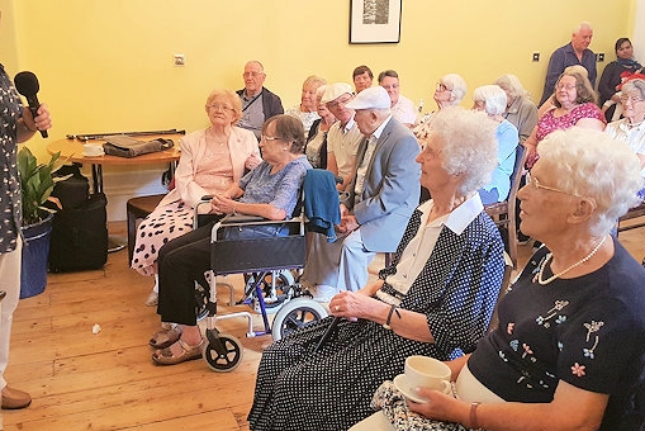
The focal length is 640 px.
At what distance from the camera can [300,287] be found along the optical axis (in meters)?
3.25

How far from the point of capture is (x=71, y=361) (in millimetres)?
2954

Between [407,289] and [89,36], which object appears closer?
[407,289]

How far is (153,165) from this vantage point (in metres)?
5.34

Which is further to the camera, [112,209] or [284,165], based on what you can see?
[112,209]

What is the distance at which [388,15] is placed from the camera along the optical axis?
5.84 m

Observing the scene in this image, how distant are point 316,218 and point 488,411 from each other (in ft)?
5.16

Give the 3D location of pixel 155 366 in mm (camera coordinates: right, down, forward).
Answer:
(-772, 699, 2946)

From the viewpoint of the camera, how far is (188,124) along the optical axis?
17.7ft

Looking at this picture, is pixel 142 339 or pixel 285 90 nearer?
pixel 142 339

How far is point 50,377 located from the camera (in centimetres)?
282

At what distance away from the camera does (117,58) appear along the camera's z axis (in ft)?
16.6

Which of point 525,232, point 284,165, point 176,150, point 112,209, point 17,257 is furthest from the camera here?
point 112,209

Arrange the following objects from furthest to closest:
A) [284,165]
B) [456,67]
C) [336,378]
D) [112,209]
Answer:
[456,67], [112,209], [284,165], [336,378]

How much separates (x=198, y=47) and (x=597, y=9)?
13.6 ft

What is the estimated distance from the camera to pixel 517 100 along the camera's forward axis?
5.57 metres

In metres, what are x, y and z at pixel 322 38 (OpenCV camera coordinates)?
(0.00, -1.56, 5.66)

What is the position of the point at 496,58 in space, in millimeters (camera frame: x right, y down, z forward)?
(1715, -1550, 6423)

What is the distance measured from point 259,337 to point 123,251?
176 cm

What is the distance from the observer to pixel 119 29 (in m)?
5.01

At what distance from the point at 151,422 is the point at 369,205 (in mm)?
1424

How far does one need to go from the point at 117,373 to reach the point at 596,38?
235 inches

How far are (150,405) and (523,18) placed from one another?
5.40 metres
